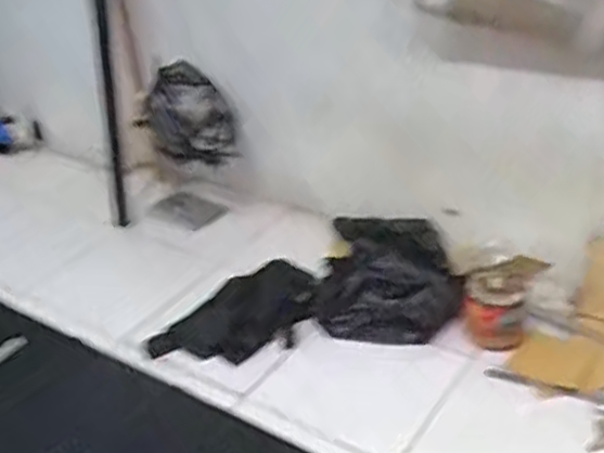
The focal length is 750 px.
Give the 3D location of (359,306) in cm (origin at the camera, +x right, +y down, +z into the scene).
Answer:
(14.3, 19.9, 187.4)

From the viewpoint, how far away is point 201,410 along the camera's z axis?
5.408ft

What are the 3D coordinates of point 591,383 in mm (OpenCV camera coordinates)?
(659, 357, 1703)

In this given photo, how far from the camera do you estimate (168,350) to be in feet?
5.952

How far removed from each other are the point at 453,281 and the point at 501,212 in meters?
0.336

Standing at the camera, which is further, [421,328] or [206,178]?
[206,178]

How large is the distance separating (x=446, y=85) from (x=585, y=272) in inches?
24.28

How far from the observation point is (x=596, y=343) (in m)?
1.693

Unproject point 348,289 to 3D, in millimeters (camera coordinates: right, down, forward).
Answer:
(118, 160, 1894)

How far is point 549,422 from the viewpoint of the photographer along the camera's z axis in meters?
1.635

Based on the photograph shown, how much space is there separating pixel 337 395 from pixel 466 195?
0.694 metres

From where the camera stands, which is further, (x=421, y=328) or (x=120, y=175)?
(x=120, y=175)

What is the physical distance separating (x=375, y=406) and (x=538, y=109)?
2.828 feet

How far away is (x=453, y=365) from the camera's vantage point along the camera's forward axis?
1777 mm

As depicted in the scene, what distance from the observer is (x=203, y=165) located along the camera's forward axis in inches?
94.24

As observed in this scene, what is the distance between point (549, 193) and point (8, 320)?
4.746 feet

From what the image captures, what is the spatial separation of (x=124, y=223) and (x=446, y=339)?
41.31 inches

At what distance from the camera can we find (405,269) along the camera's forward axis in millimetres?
1896

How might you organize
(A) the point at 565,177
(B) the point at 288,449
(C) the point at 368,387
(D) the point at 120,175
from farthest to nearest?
(D) the point at 120,175
(A) the point at 565,177
(C) the point at 368,387
(B) the point at 288,449

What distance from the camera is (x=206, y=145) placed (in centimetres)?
231.2

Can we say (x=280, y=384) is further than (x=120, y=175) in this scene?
No

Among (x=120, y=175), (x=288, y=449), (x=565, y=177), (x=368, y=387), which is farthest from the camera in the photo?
(x=120, y=175)

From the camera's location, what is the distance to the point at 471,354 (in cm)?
177.4
